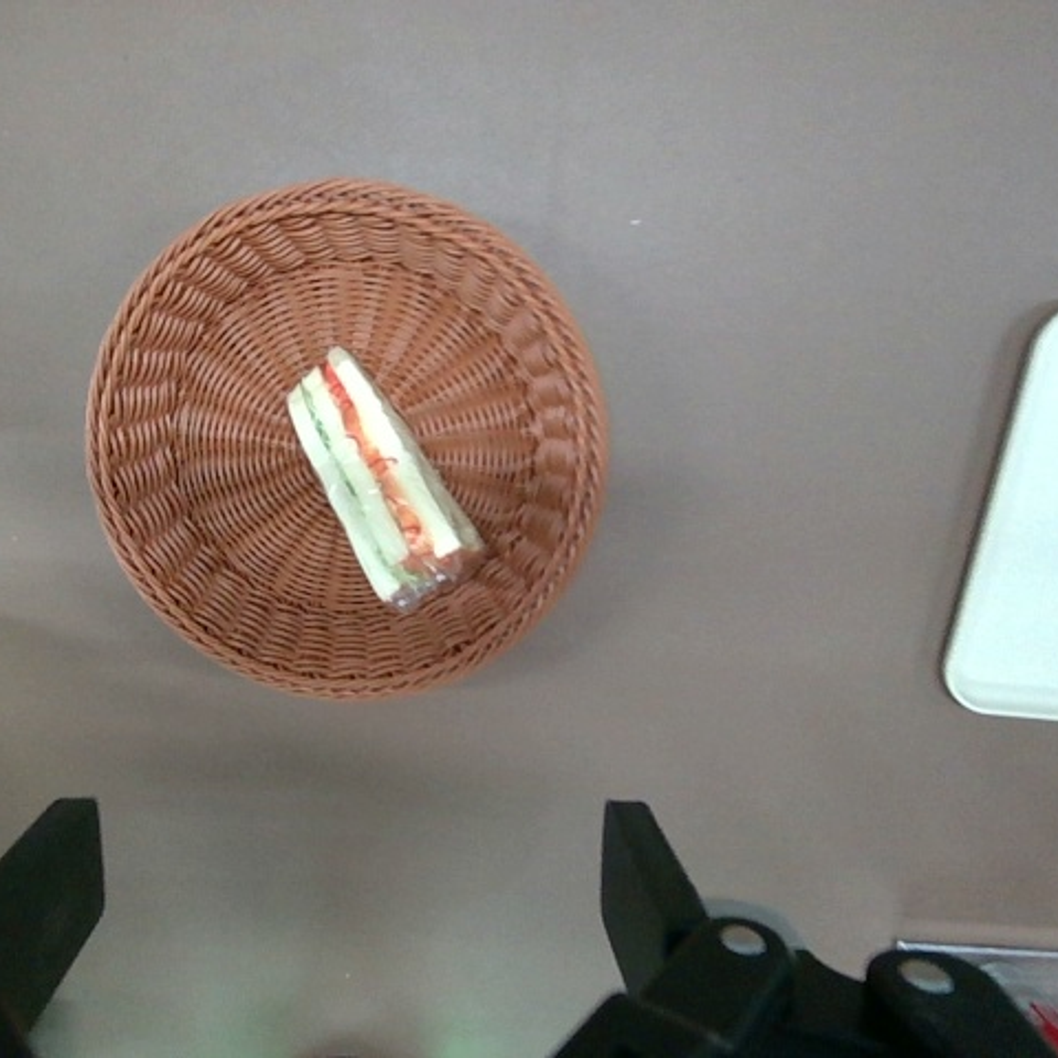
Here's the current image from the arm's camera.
To fit around the basket, the fingers should spread 11.5 inches.
